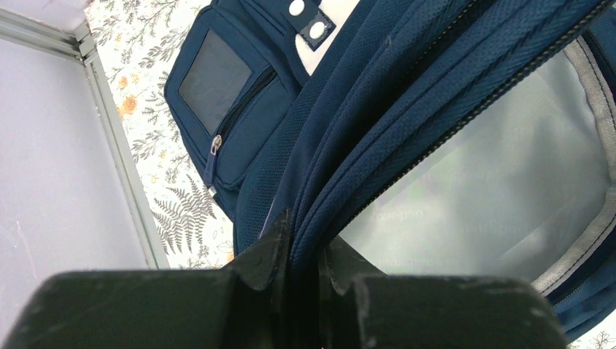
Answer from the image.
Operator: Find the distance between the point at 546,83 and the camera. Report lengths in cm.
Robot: 20.2
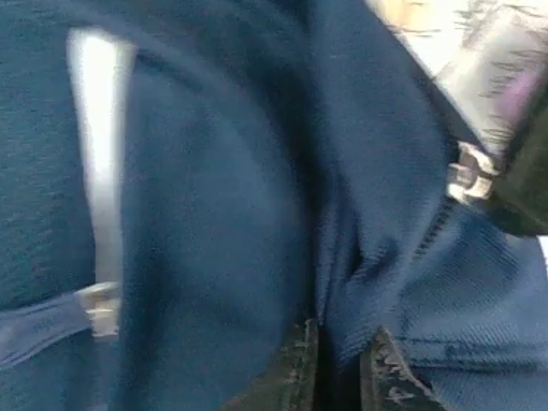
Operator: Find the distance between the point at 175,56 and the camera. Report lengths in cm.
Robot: 14.4
